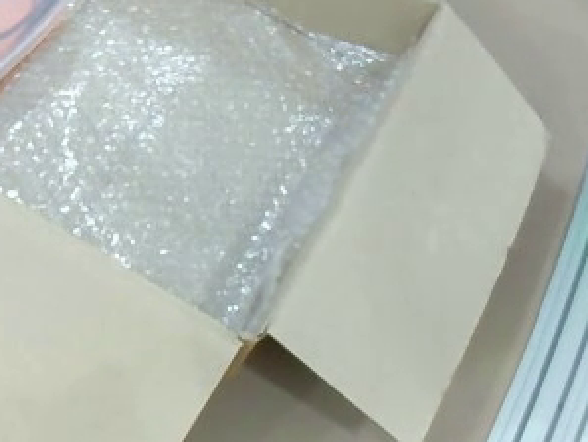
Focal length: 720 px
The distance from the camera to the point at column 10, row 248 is 13.2 inches.
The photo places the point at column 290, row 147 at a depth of 19.0 inches.
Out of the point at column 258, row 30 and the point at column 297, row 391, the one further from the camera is the point at column 258, row 30.
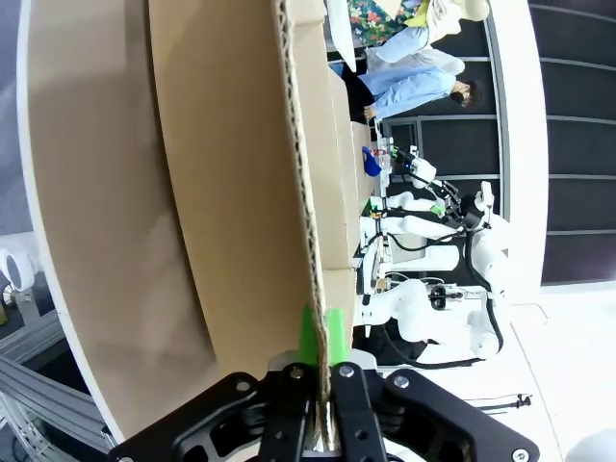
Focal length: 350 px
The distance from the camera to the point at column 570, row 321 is 154.7 inches.
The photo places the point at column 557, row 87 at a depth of 149.0 inches.
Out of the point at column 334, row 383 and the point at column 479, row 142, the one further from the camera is the point at column 479, row 142.
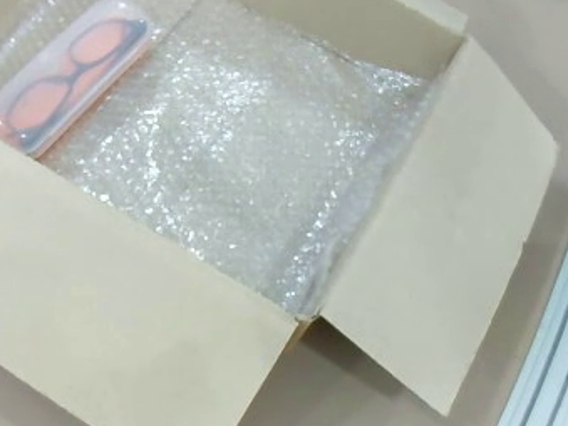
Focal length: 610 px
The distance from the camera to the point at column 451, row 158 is 15.5 inches.
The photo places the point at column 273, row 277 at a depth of 17.2 inches.
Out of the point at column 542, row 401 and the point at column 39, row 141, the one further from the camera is the point at column 542, row 401.
